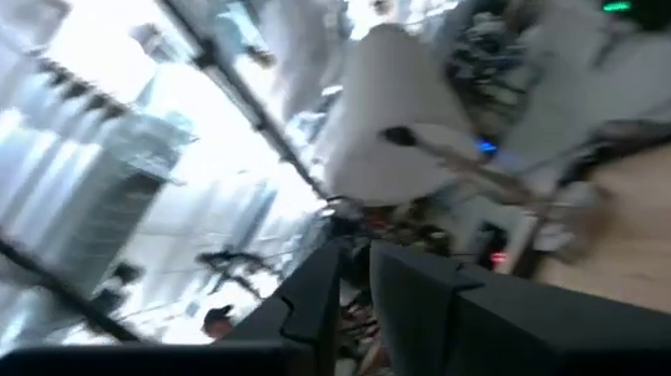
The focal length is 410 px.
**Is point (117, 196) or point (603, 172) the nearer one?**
point (603, 172)

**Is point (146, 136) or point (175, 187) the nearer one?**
point (146, 136)

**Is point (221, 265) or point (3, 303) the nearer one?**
point (3, 303)

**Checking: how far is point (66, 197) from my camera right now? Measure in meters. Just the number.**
2.11

